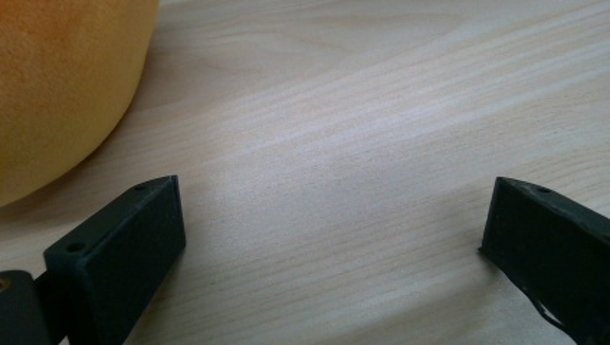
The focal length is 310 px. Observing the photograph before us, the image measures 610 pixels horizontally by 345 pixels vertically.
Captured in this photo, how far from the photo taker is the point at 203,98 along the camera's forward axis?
123 mm

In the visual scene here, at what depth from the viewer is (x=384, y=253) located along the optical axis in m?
0.10

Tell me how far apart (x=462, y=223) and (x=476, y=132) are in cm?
3.7

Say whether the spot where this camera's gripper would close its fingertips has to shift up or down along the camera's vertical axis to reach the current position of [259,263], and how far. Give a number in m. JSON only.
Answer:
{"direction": "down", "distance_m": 0.020}

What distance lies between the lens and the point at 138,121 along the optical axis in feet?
0.39

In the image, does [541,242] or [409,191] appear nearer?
[541,242]

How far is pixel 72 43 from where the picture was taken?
77mm

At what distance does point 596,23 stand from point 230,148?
6.65 inches

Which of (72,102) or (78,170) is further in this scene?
(78,170)

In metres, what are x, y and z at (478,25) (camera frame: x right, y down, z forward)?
(0.078, -0.067, 0.140)

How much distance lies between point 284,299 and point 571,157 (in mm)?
111

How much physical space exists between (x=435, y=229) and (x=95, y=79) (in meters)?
0.11

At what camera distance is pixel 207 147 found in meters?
0.11

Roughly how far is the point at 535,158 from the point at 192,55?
0.14m

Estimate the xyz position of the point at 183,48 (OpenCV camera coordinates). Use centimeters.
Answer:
(-5.3, -5.5, 13.6)

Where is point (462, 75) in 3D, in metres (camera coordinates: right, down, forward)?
(0.064, -0.040, 0.127)

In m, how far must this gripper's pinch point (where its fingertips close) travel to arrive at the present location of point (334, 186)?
0.008

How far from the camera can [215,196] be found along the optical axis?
0.345 ft

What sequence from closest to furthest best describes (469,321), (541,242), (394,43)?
(541,242)
(469,321)
(394,43)

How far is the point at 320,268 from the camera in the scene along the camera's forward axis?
0.09 metres

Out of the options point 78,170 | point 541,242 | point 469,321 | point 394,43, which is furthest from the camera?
point 394,43

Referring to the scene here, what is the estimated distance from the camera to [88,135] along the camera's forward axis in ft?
0.32

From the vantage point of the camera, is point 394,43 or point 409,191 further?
point 394,43

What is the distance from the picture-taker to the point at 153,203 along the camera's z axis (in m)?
0.07

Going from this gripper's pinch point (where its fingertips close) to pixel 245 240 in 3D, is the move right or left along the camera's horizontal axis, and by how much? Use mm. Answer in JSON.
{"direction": "left", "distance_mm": 28}

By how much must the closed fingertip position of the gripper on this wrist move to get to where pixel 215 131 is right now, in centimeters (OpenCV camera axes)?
(-4.3, -2.3, 0.3)

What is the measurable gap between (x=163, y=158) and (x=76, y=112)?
3.1cm
